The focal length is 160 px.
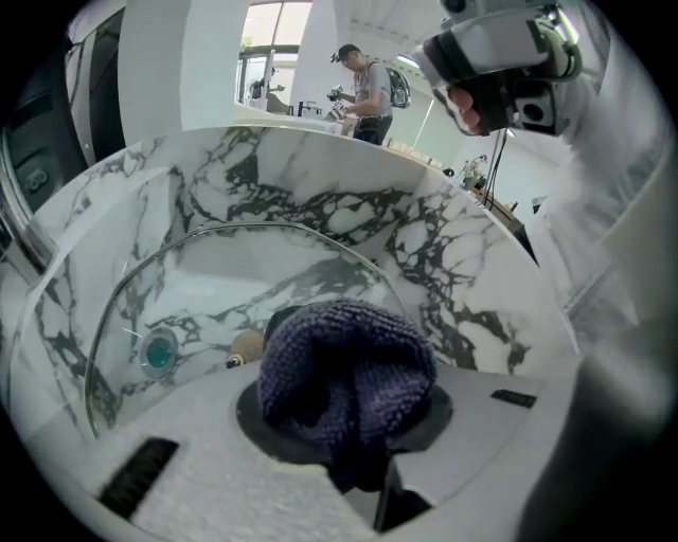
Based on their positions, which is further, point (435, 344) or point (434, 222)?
point (434, 222)

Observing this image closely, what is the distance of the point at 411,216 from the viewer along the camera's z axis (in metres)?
0.182

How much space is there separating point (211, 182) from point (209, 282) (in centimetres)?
13.5

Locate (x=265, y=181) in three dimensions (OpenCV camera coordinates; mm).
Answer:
(-90, -109, 173)

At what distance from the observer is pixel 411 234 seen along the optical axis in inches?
7.06

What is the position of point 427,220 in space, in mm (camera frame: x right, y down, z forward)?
(93, -51, 152)

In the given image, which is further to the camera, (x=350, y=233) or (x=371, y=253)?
(x=371, y=253)

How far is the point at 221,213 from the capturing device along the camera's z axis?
0.668 ft

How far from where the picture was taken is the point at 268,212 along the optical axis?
207 mm

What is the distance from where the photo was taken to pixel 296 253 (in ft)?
0.794

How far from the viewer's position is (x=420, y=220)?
0.541ft

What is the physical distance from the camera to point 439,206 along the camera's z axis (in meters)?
0.134

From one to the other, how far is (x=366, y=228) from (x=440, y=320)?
157 millimetres

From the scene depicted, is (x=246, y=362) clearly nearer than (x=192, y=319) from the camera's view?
Yes

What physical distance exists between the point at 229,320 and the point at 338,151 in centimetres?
22.4

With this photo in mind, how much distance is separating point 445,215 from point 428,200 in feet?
0.117

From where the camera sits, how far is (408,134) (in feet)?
10.931

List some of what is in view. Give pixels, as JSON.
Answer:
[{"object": "glass pot lid", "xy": [212, 275]}, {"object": "dark cloth", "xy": [343, 360]}]
